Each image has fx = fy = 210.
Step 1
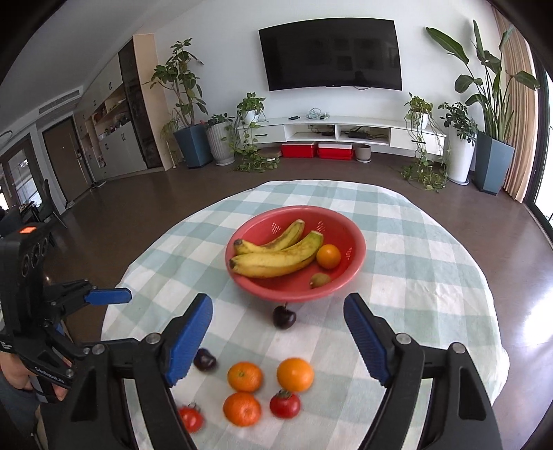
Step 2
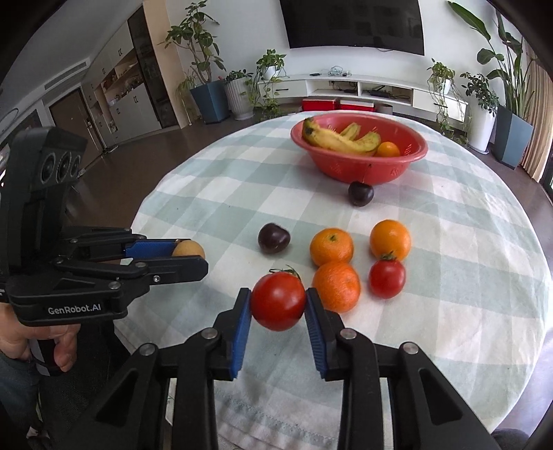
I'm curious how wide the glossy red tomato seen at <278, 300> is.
29 millimetres
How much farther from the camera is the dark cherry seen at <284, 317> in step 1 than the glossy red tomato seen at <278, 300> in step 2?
142 millimetres
